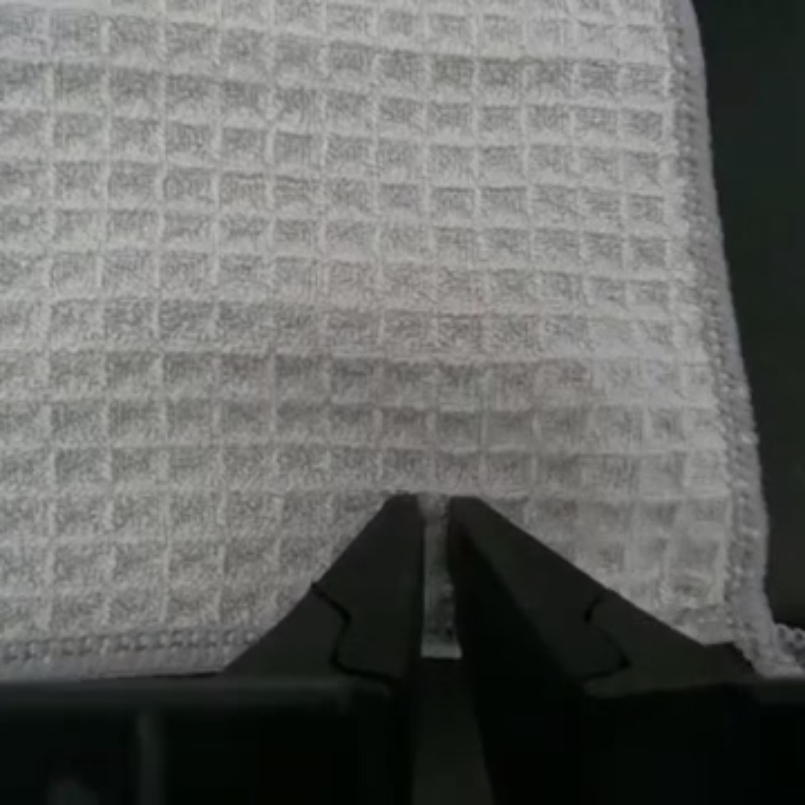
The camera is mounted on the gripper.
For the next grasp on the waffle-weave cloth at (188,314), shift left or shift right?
left

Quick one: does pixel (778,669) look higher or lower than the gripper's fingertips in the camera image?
lower

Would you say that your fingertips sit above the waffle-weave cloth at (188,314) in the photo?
no

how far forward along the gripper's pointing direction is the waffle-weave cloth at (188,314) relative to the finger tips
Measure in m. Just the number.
0.010

